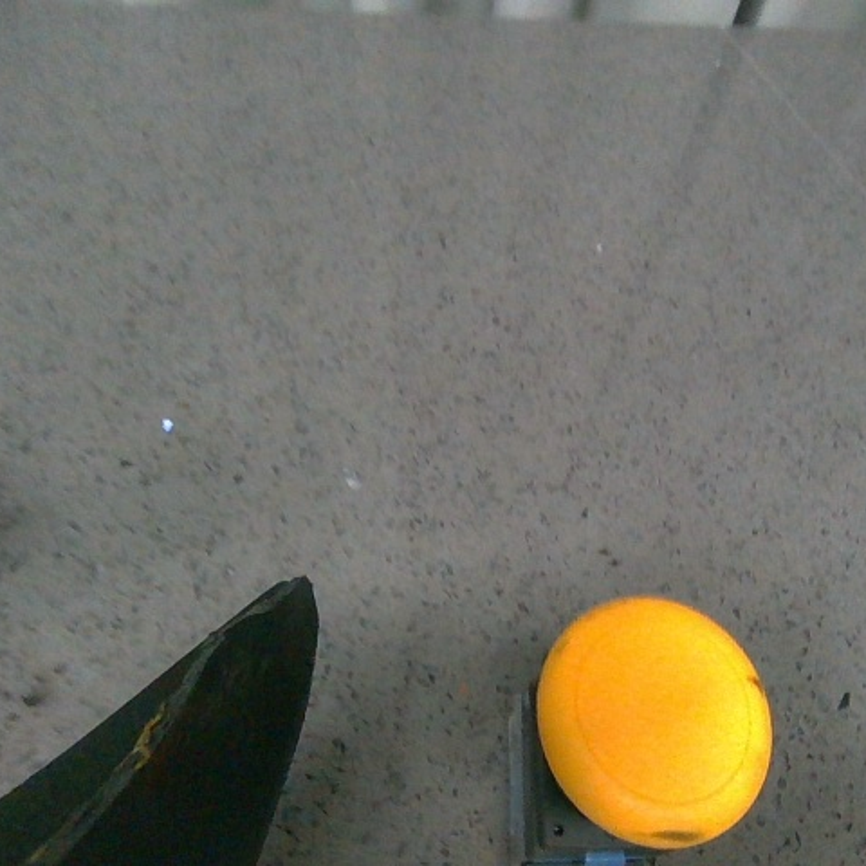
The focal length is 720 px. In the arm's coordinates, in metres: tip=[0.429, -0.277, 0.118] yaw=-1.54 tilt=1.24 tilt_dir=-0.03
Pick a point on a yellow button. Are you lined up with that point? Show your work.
Yellow button: pixel (654, 720)
Spot straight below the gripper: (574, 640)
Gap right in the picture ≈ 0.012 m
Gap up in the picture ≈ -0.012 m
Picture right, in the arm's axes = (cos(yaw), sin(yaw)) = (cos(-1.54), sin(-1.54)) = (0.031, -1.000)
Picture up, in the arm's axes = (-sin(yaw), cos(yaw)) = (1.000, 0.031)
Move = gap right × picture right + gap up × picture up = 0.012 × (0.031, -1.000) + (-0.012) × (1.000, 0.031) = (-0.012, -0.012) m
Goal = tip + move = (0.429, -0.277) + (-0.012, -0.012) = (0.417, -0.289) m
Distance to move = √((-0.012)² + (-0.012)²) = 0.017 m
Lined up (within 0.02 m)? 0.017 < 0.02, so yes
